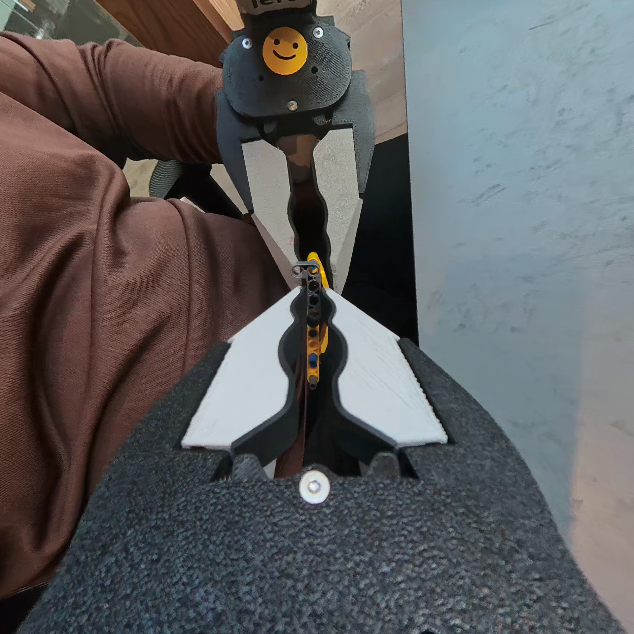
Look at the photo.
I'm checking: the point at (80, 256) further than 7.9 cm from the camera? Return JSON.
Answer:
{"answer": true}
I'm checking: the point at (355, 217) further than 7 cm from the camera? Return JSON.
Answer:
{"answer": true}
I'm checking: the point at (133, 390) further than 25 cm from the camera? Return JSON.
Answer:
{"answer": false}
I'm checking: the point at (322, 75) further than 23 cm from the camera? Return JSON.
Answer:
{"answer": false}
